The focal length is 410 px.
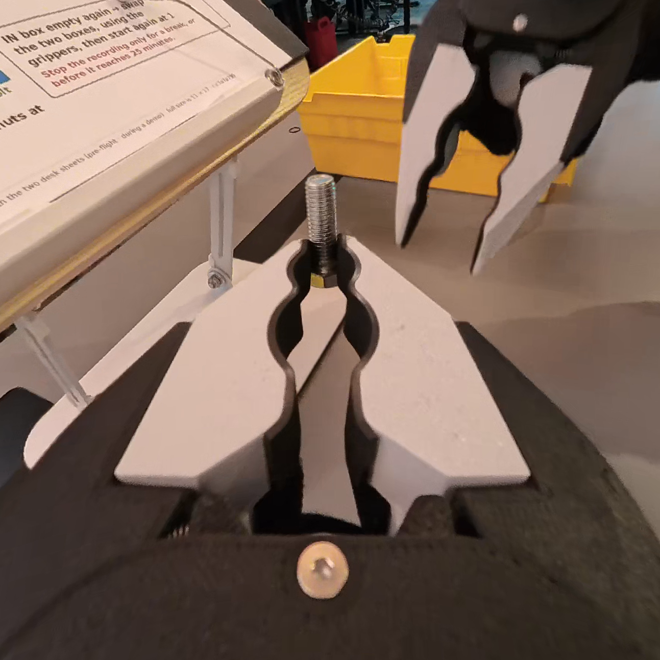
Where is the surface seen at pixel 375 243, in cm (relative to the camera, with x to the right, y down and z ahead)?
(4.3, -8.6, 39.2)

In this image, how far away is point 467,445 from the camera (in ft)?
0.231

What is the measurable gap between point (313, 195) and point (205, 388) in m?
0.070

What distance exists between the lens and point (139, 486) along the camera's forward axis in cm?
6.5

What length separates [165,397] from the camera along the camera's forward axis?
0.078 meters

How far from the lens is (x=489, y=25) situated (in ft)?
0.585

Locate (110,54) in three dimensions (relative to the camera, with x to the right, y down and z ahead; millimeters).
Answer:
(-110, -138, 189)

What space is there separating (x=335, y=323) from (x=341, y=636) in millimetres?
281

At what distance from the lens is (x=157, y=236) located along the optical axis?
456mm

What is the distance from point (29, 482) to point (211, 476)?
0.027m

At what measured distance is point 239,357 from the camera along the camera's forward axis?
0.282 feet

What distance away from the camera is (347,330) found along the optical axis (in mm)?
113

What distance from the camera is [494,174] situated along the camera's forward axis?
0.390 m

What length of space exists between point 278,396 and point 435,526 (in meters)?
0.033

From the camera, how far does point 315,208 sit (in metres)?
0.125

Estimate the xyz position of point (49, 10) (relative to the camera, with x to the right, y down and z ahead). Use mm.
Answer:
(-135, -154, 179)

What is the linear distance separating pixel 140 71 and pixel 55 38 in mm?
37

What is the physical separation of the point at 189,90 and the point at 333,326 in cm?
18.9
